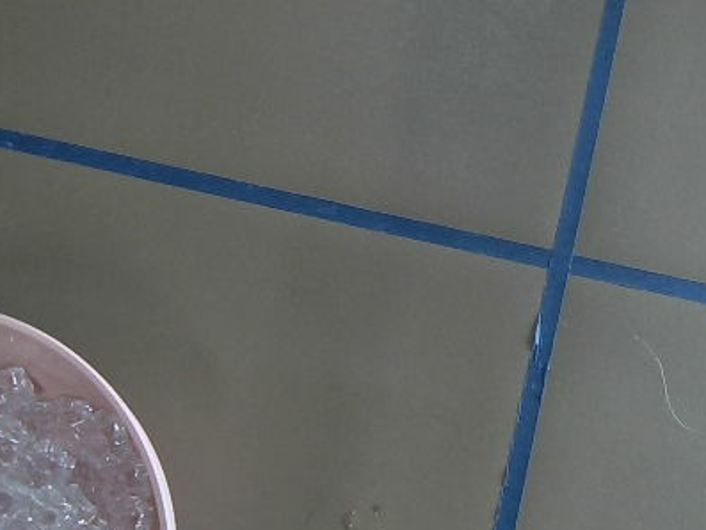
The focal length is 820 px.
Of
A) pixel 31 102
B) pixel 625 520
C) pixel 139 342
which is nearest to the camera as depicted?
pixel 625 520

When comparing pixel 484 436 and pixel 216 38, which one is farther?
pixel 216 38

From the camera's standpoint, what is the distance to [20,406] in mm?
372

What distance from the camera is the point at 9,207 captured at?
430 mm

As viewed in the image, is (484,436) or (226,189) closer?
(484,436)

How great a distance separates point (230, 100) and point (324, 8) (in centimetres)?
7.0

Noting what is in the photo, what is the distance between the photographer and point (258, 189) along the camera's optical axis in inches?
16.79

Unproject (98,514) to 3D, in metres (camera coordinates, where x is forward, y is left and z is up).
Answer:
(0.362, 0.113, -0.111)

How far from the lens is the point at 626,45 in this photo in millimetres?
435

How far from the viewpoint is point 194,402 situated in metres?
0.406

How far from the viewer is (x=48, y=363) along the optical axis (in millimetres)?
350

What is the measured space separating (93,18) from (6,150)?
8.3 cm

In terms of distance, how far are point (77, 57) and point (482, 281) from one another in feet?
0.795

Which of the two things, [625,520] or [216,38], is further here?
[216,38]

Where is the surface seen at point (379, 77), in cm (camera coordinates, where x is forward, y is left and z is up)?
(43.6, -1.4, 9.7)

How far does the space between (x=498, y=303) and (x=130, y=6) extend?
0.249 m

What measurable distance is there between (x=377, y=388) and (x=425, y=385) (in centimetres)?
2.4

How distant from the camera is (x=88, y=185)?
0.430 metres

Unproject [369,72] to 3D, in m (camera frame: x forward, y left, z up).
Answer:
(0.437, -0.009, 0.100)

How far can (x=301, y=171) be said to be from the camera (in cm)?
42.8

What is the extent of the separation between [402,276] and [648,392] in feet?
0.440

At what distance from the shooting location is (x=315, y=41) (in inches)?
17.39

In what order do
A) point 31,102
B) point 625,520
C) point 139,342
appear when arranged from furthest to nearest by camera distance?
point 31,102, point 139,342, point 625,520
